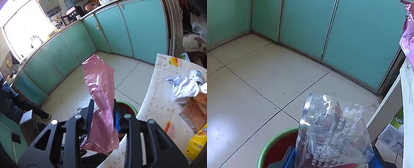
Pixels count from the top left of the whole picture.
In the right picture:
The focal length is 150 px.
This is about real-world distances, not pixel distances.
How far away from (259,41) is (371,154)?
51.74 inches

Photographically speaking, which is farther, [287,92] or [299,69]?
[299,69]

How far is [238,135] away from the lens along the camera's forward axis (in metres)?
0.573

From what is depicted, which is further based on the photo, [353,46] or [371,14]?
[353,46]

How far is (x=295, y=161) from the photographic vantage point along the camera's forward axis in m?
0.094

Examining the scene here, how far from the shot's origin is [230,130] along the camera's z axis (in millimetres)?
584

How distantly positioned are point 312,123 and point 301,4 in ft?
3.194

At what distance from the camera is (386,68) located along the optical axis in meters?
0.760

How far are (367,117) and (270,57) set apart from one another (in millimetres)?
755

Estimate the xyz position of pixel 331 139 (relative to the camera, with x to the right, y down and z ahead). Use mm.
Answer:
(13, 36, 92)

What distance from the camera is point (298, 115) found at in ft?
2.284

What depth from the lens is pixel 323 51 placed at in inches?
38.41

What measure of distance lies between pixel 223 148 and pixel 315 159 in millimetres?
599

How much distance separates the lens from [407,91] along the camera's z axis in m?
0.242

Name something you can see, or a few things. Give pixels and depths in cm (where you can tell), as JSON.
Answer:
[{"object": "tiled floor", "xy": [222, 107], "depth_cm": 67.3}, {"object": "clear plastic bag", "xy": [332, 141]}]

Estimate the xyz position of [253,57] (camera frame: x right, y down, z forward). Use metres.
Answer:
(-0.410, -0.199, 1.031)

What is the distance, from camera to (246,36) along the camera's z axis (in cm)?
129.5

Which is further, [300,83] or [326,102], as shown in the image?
[300,83]
